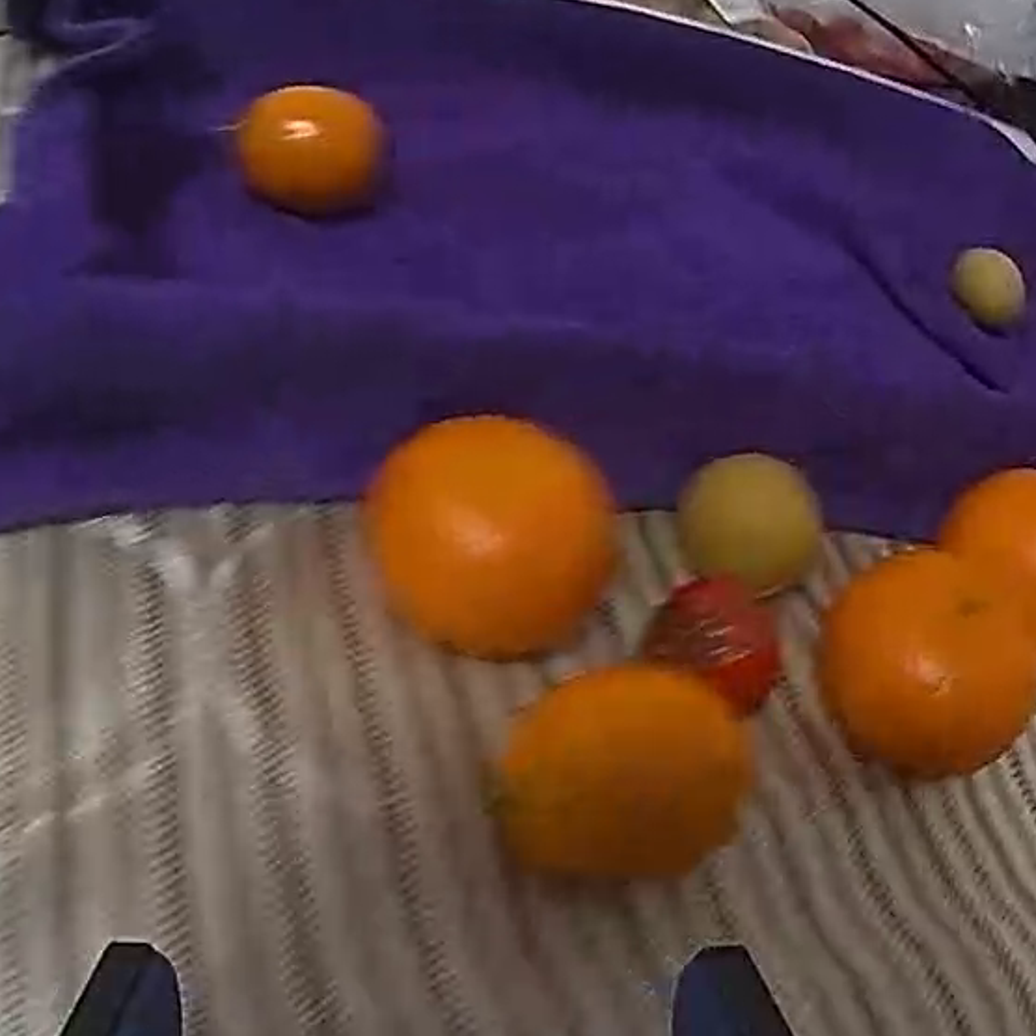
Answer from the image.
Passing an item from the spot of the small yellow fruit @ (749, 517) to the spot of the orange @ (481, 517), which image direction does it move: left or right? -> Left.
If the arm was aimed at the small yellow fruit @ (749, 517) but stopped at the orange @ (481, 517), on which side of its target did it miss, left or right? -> Left.
